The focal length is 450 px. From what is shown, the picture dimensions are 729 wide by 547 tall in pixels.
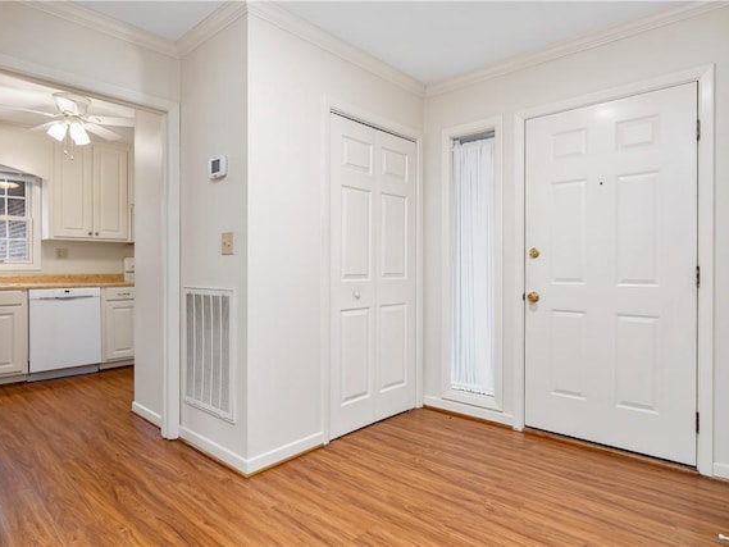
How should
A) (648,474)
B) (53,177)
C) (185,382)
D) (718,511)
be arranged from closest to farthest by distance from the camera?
(718,511), (648,474), (185,382), (53,177)

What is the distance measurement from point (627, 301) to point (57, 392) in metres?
4.45

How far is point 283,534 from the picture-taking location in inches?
72.0

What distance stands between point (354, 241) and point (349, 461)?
4.41 ft

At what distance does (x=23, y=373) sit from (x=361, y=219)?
363 centimetres

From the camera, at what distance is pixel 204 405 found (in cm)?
266

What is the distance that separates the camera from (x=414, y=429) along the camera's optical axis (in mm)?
3048

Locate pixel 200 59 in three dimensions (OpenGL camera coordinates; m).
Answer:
(-0.97, 1.27, -2.67)

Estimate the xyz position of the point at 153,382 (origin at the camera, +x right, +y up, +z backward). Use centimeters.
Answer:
(-147, -75, -313)

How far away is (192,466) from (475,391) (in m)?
2.06

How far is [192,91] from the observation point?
274 cm

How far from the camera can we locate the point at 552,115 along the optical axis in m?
2.89

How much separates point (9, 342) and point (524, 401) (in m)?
4.46

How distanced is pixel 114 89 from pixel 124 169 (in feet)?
9.98

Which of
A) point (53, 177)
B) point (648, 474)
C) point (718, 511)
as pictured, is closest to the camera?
point (718, 511)

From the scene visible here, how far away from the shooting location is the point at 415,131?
11.3 ft

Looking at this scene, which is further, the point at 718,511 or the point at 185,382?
the point at 185,382

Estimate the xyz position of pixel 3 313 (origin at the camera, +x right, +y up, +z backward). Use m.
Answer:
(-3.29, -0.36, -4.10)

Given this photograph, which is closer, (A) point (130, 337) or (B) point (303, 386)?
(B) point (303, 386)

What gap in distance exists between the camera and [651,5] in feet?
7.94

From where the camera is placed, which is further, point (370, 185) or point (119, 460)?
point (370, 185)

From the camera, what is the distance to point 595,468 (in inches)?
96.9

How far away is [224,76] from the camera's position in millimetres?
2496
